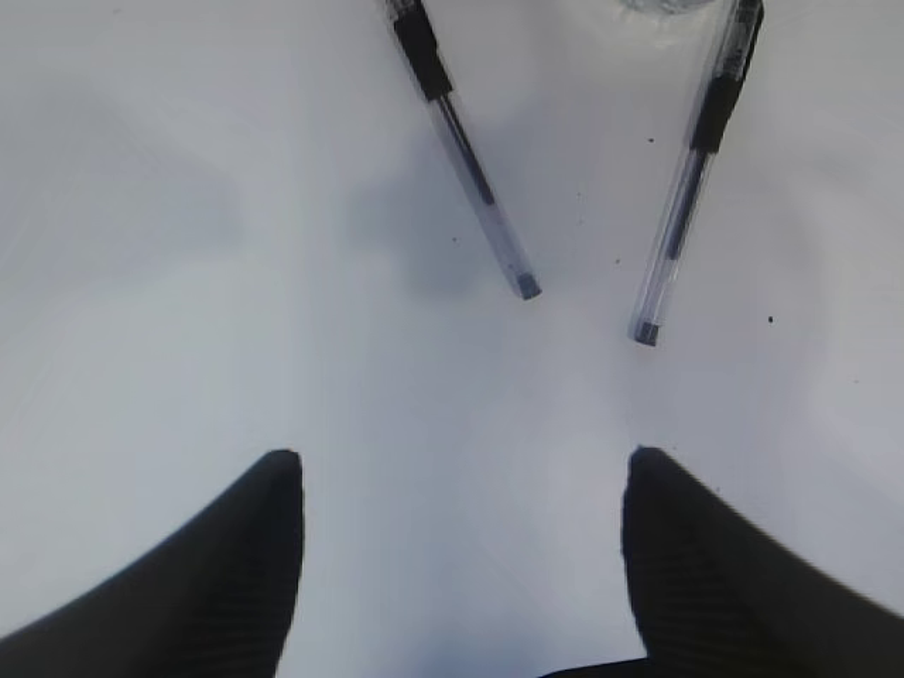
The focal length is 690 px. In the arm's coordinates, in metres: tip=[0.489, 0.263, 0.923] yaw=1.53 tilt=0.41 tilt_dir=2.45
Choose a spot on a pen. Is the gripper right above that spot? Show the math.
Pen: at (716, 123)
Going straight down, the gripper lands at: (362, 381)
Gap right in the picture ~ 0.144 m
Gap up in the picture ~ 0.104 m
Picture right, in the arm's axes = (cos(yaw), sin(yaw)) = (cos(1.53), sin(1.53)) = (0.041, 0.999)
Picture up, in the arm's axes = (-sin(yaw), cos(yaw)) = (-0.999, 0.041)
Move = gap right * picture right + gap up * picture up = 0.144 * (0.041, 0.999) + 0.104 * (-0.999, 0.041) = (-0.098, 0.148) m
New position = tip + move = (0.489, 0.263) + (-0.098, 0.148) = (0.391, 0.411) m
Distance to move = sqrt((-0.098)**2 + 0.148**2) = 0.178 m
Lined up (within 0.02 m)? 0.178 >= 0.02, so no
